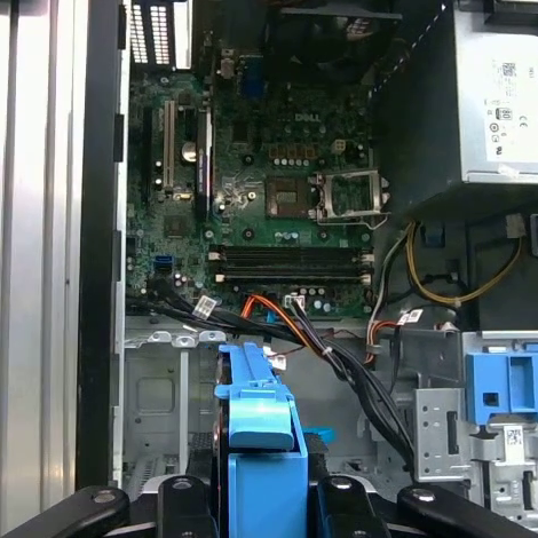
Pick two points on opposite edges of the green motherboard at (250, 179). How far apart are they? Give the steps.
Actual size ≈ 20.8 cm
Edges: (244, 299), (256, 94)
Apparent size = √((256 - 244)² + (299 - 94)²) = 205 px
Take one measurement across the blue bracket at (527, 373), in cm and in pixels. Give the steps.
Actual size ≈ 4.6 cm
Edges: (527, 345), (528, 414)
Apparent size = √((528 - 527)² + (414 - 345)²) = 69 px
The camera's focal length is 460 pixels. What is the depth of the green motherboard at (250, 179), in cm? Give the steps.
Distance = focal length · actual size / apparent size = 460 · 20.8 / 205 = 46.7 cm
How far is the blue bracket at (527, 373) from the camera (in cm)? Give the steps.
Distance = focal length · actual size / apparent size = 460 · 4.6 / 69 = 30.7 cm
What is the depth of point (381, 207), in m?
0.433
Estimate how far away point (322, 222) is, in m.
0.446
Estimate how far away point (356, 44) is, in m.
0.358
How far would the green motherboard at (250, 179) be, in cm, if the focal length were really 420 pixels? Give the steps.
Distance = focal length · actual size / apparent size = 420 · 20.8 / 205 = 42.6 cm
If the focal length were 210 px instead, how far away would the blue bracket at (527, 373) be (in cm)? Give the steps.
Distance = focal length · actual size / apparent size = 210 · 4.6 / 69 = 14.0 cm
